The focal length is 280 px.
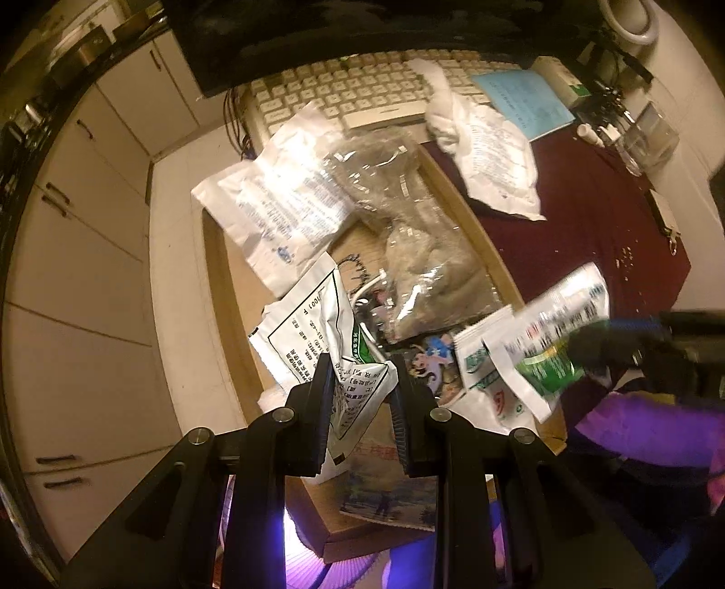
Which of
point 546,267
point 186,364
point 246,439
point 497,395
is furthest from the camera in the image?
point 186,364

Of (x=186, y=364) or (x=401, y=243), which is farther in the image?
(x=186, y=364)

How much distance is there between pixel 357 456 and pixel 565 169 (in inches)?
16.34

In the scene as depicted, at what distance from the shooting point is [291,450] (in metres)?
0.069

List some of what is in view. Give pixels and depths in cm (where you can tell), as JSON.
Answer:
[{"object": "pouch", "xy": [281, 203], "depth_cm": 19.8}, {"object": "clear bag", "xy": [421, 254]}]

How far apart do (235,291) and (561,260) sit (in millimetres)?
324

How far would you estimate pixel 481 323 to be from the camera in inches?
6.98

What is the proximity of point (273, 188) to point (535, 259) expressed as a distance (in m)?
0.246

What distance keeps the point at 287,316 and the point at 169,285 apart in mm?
1164

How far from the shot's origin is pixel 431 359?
0.178 meters

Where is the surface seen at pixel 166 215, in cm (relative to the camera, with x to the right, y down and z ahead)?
(-94.8, -40.4, 109.8)

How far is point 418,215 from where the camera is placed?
0.192 m

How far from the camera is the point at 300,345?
0.421 feet

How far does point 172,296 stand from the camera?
0.980m

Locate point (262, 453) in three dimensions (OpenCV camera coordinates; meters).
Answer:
(-0.025, 0.041, 0.061)

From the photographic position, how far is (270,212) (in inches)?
7.61

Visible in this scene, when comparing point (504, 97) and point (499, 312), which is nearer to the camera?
point (499, 312)

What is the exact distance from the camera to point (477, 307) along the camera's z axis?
0.181 m
